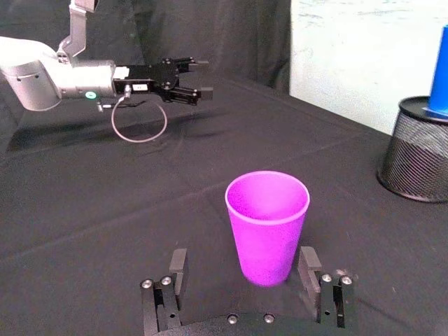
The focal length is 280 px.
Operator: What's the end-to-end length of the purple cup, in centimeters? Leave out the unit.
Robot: 9.6
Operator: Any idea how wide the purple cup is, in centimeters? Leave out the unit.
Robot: 5.3
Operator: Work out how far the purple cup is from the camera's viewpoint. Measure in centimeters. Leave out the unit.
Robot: 24.8
